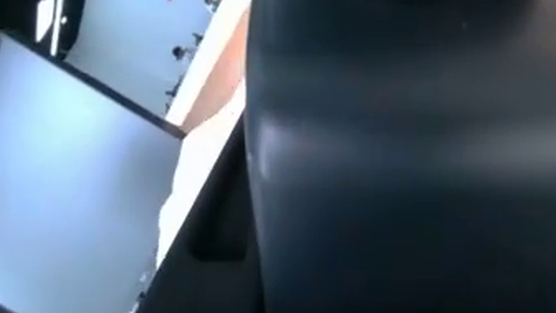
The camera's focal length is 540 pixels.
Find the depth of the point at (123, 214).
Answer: about 31.7 in
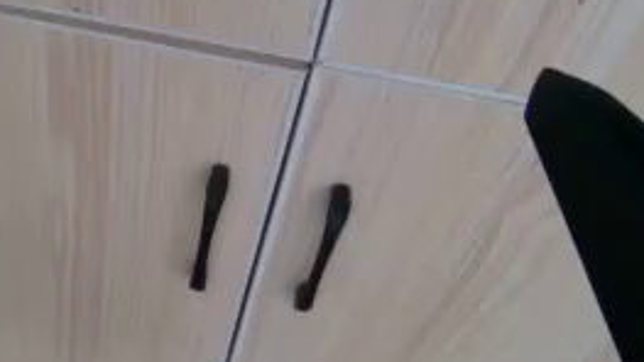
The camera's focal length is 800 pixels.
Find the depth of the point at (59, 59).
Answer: about 17.6 in
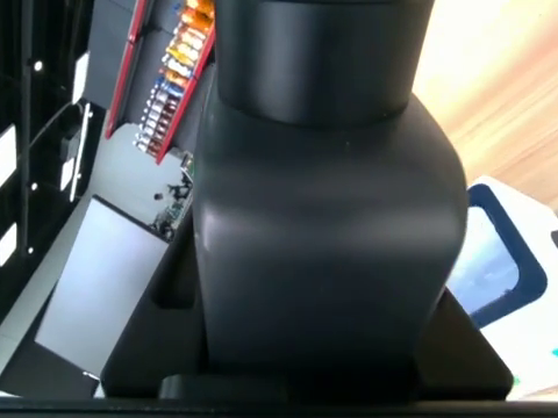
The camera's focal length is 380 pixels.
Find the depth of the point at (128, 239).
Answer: about 31.2 in
